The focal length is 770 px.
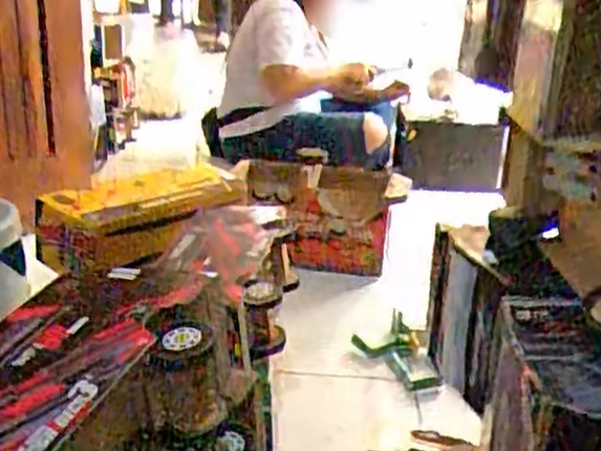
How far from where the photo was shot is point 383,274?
150.1cm

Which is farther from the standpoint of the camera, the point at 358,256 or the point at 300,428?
the point at 358,256

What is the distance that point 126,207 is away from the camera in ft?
3.56

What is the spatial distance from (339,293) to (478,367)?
846 mm

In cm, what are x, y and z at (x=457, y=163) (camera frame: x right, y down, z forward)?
(47.3, -18.8, 233.4)

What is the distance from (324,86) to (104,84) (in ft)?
2.02

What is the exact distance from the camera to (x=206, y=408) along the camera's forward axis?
1.950 ft

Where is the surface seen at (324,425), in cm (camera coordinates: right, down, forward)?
(3.3, 27.4, 105.3)

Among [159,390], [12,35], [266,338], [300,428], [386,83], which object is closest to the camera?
[159,390]

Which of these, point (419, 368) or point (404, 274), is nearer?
point (419, 368)

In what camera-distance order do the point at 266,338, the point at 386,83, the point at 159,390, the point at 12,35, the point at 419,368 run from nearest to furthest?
the point at 159,390
the point at 266,338
the point at 419,368
the point at 12,35
the point at 386,83

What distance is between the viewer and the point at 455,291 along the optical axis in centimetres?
70.3

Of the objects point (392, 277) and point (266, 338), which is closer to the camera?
point (266, 338)

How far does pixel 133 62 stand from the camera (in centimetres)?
240.6

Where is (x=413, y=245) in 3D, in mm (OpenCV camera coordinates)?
(217, 39, 1485)

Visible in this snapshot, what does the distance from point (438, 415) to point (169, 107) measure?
1.57 m

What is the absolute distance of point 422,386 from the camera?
115.4 centimetres

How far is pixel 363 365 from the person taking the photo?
1214mm

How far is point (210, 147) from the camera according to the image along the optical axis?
2.38 meters

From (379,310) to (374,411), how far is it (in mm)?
419

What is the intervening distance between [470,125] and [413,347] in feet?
3.40

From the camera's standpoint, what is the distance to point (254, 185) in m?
1.52

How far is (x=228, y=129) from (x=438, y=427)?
1428 millimetres
